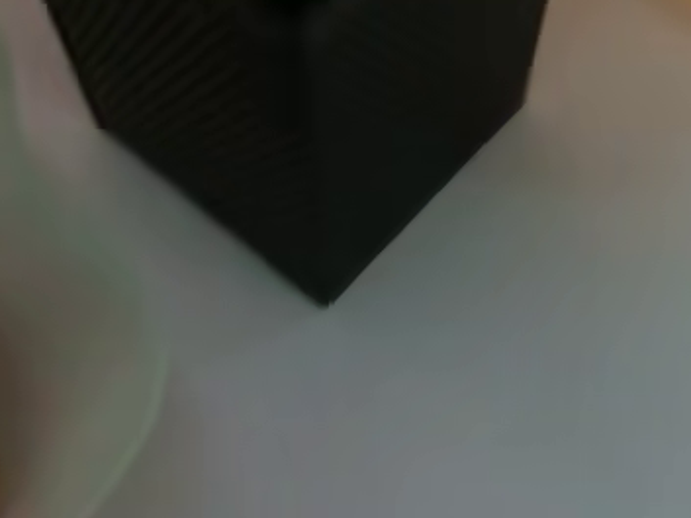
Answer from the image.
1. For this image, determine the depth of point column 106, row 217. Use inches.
It's 10.8 in away.
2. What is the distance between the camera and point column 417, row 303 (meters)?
It's 0.266 m away.
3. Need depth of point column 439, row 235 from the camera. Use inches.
About 10.7 in from the camera.
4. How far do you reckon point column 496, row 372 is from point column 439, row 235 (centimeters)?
I get 3.5 cm.
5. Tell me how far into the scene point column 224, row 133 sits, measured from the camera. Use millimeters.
224 mm.
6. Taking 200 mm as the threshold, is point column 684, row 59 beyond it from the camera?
Yes
